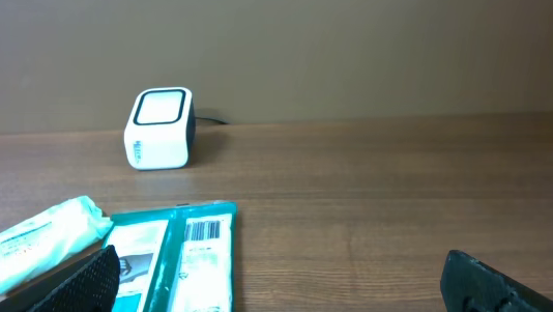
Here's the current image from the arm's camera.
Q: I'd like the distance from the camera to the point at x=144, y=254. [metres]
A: 0.32
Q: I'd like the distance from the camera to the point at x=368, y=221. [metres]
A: 0.38
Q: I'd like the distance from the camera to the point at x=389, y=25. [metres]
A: 0.54
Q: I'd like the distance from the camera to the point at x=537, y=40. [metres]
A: 0.55
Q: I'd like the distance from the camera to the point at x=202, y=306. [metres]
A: 0.27
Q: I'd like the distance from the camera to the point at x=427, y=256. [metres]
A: 0.33
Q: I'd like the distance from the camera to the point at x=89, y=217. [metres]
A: 0.36
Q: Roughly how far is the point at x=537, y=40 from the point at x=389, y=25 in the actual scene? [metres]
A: 0.26
